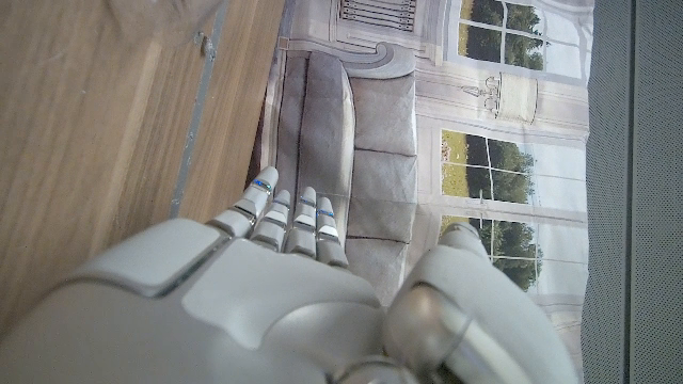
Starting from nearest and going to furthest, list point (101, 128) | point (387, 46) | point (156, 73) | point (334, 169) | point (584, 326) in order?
point (101, 128) → point (156, 73) → point (334, 169) → point (387, 46) → point (584, 326)

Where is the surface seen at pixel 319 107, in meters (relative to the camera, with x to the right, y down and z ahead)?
(-0.057, -0.193, 0.531)

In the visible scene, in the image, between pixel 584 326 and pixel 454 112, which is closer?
pixel 454 112

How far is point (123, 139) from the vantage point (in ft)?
0.530

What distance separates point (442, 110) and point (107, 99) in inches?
23.85

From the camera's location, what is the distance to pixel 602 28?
117.1 centimetres

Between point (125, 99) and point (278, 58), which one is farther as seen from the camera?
point (278, 58)

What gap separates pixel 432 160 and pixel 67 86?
0.558 metres

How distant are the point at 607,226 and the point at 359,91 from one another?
138.2 cm

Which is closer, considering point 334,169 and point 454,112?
point 334,169

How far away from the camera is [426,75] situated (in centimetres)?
59.0

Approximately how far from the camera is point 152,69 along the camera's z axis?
6.90 inches

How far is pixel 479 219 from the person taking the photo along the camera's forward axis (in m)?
0.552

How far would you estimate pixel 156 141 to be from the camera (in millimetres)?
196

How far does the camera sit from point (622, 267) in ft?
3.399

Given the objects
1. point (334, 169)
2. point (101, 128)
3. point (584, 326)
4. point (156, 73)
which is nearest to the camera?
point (101, 128)

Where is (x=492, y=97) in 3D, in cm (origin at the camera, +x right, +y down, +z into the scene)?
(38.3, -24.7, 61.6)

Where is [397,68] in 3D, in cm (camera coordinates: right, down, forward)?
(12.8, -29.7, 58.0)

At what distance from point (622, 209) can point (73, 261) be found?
1.722 metres

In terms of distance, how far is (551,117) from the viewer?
63.6cm

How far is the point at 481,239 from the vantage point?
1.804ft

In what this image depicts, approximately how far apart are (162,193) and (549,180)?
786 mm

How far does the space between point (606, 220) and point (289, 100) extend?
1.527 metres
